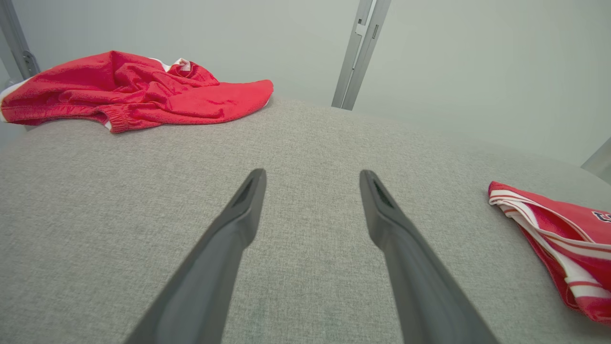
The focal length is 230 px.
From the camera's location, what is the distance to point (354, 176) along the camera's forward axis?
0.903 ft

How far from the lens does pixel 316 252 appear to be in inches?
7.53

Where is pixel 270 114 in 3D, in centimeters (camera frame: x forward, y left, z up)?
(35.9, 5.6, 7.3)

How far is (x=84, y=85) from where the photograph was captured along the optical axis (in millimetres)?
296

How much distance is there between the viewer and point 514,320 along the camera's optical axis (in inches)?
7.08

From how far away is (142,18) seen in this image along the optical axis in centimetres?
65.0

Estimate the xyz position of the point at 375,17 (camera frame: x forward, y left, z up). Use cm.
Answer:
(62.2, -18.7, 39.0)

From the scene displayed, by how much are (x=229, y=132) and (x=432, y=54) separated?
2.131ft

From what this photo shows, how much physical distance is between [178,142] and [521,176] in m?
0.513

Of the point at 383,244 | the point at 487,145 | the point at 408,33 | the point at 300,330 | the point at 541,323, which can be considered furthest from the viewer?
the point at 408,33

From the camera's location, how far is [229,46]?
685 mm

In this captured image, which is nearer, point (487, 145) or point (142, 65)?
point (142, 65)

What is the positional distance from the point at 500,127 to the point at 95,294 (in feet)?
3.403

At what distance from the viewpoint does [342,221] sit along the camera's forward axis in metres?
0.219

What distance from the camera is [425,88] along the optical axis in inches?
28.33

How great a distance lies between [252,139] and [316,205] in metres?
0.125

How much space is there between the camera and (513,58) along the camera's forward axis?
650 mm

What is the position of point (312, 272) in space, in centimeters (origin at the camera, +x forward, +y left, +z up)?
(17.9, -0.5, -8.6)

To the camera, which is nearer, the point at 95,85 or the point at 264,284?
the point at 264,284

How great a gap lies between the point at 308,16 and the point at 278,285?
672 millimetres

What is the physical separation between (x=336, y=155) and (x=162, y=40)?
2.316ft

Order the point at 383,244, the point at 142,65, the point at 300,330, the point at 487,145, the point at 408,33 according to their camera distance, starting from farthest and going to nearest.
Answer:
the point at 408,33, the point at 487,145, the point at 142,65, the point at 300,330, the point at 383,244

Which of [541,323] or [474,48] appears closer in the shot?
[541,323]
